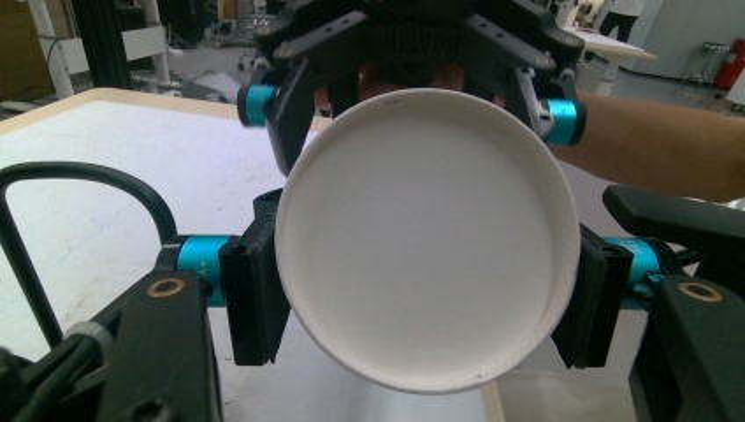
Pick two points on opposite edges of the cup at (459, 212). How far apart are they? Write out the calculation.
Real size ≈ 5.1 cm
Edges: (315, 339), (539, 143)
Apparent size = √((539 − 315)² + (339 − 143)²) = 298 px
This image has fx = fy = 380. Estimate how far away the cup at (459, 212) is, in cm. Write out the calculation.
Distance = focal length × real size ÷ apparent size = 380 × 5.1 ÷ 298 = 6.5 cm
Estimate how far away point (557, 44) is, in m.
0.145
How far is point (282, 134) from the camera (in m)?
0.133
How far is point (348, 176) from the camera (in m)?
0.069
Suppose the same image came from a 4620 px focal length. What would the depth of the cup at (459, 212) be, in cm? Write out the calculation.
Distance = focal length × real size ÷ apparent size = 4620 × 5.1 ÷ 298 = 79.1 cm
